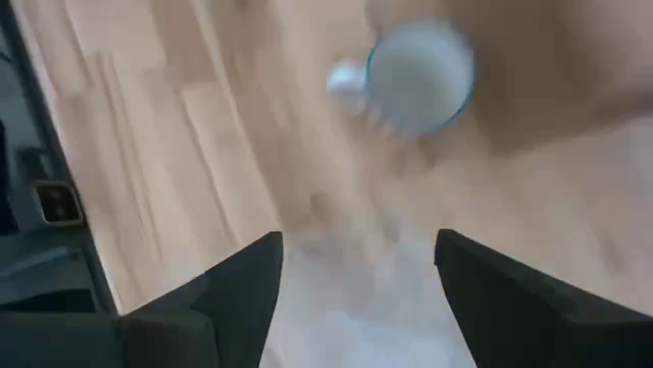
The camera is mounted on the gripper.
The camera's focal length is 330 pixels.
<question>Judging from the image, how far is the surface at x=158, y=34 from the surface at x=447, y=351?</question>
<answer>A straight line from the surface at x=158, y=34 to the surface at x=447, y=351 would be 46.4cm long.</answer>
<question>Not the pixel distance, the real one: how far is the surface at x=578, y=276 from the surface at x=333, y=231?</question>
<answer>Going straight from the surface at x=578, y=276 to the surface at x=333, y=231 covers 26.5cm.</answer>
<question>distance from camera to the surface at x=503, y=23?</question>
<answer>The surface at x=503, y=23 has a depth from the camera of 36.7cm.</answer>
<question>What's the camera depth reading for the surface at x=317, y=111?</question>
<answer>In this image, the depth of the surface at x=317, y=111 is roughly 36.0cm.</answer>
